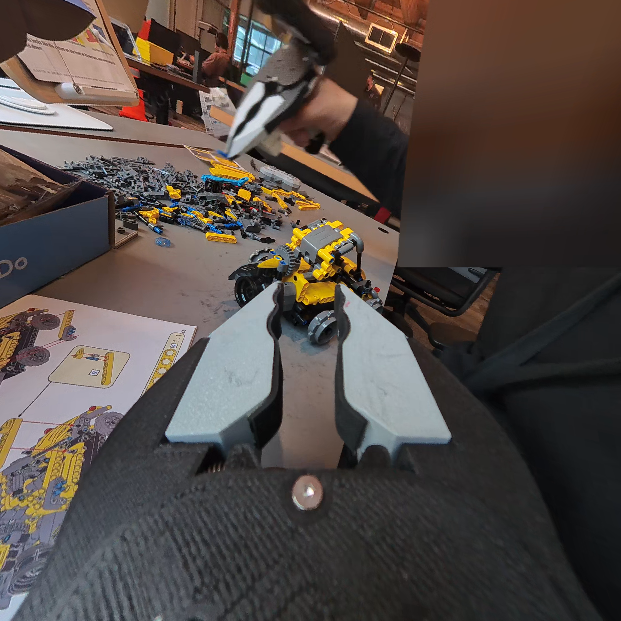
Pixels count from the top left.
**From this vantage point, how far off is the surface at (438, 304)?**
133.2 cm.

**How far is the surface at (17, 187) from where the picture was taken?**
18.1 cm.

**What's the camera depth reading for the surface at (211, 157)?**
65.8 cm.

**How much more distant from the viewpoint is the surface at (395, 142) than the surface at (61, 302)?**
18.9 cm.

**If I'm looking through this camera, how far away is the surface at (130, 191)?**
34.9 cm.

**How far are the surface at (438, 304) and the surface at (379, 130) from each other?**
113.1 cm.

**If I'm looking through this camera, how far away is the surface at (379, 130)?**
37.3 cm.

